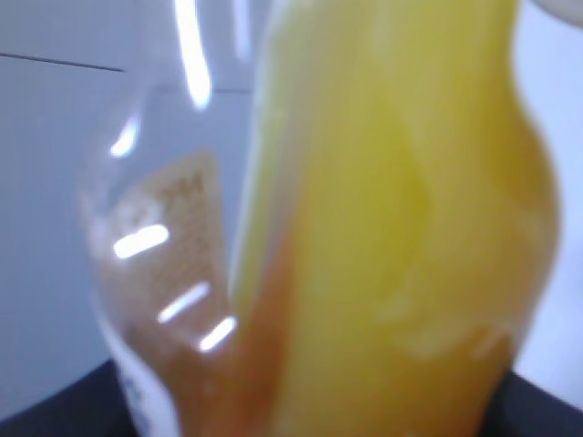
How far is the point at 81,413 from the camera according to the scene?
0.066 metres

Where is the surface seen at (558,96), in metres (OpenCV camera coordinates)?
(0.101, -0.042, 0.173)

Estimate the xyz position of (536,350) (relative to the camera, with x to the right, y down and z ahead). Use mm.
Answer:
(95, 57, 176)

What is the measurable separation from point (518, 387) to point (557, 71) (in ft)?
0.470

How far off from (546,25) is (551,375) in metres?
0.136

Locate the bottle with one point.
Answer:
(383, 228)

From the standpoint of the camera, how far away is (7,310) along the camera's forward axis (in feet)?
1.238

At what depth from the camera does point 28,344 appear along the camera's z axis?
0.381 metres

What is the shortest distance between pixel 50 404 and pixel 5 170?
15.28 inches

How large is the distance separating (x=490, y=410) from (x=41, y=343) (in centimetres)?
40.9

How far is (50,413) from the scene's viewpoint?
66 mm

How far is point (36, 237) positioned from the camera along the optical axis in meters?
0.387

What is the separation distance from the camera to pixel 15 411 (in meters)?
0.365

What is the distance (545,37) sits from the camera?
0.180 m

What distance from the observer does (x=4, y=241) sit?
0.381m
